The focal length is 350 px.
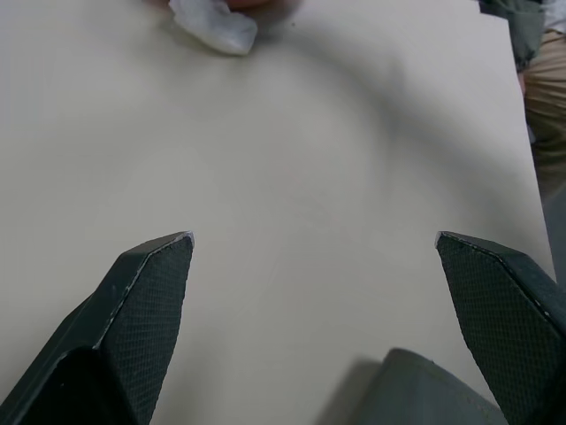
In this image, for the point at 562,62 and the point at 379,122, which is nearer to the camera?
the point at 379,122

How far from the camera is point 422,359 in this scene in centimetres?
16.5

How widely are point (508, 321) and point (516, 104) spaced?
36.6 cm

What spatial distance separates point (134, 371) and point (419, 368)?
0.14 metres

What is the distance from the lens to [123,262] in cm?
7.2

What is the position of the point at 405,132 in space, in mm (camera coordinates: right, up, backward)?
(105, 70, -298)

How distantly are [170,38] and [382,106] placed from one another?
212 mm

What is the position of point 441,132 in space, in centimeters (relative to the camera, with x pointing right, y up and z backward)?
(14.0, 7.2, -30.5)

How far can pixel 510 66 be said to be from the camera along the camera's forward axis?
393 mm

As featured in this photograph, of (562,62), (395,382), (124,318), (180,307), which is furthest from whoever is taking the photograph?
(562,62)

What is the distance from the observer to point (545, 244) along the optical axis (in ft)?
0.82

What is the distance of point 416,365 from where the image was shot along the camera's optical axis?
16.3 cm

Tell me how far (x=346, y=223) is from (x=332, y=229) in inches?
0.46

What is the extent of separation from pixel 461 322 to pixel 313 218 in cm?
14.8

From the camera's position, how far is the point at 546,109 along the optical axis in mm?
846

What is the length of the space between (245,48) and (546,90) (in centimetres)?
87.0

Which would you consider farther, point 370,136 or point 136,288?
point 370,136

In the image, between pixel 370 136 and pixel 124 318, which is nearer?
pixel 124 318

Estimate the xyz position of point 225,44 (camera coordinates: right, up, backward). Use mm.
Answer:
(-52, 150, -305)

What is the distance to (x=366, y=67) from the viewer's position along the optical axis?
346mm

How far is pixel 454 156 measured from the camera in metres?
0.29

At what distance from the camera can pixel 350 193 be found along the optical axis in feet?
0.82

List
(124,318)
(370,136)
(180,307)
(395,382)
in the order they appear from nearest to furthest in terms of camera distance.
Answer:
1. (124,318)
2. (180,307)
3. (395,382)
4. (370,136)
